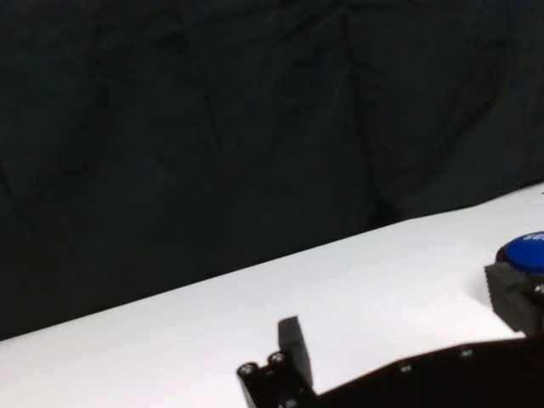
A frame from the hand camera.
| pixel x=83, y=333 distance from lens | 52.0 cm |
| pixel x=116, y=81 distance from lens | 49.1 cm |
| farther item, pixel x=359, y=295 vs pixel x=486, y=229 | Pixel x=486, y=229 |
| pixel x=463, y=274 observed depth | 44.7 cm |
